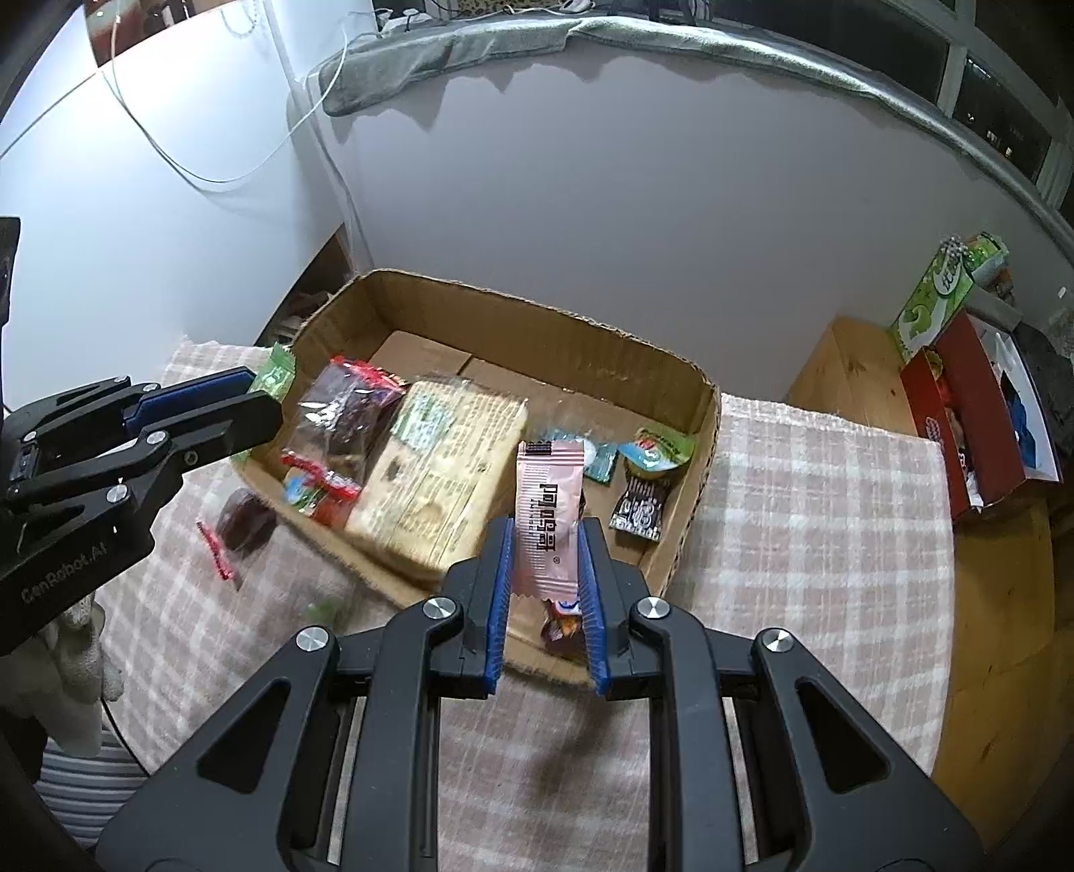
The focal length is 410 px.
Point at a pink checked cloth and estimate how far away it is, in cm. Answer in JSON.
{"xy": [806, 483], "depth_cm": 22.9}
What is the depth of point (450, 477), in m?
0.20
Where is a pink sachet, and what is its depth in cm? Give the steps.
Pixel: (548, 517)
Edges: (544, 601), (551, 441)
Span in the image = sqrt((551 - 544)^2 + (601 - 441)^2) = 160 px
True span ≈ 5.1 cm
Depth = focal length * true span / span in the image = 410 * 5.1 / 160 = 13.1 cm
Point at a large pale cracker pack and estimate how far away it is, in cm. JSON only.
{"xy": [437, 470], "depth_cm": 20.8}
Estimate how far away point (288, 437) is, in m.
0.25
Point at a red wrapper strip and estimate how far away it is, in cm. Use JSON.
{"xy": [235, 530], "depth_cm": 21.7}
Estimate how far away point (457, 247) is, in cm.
70.4
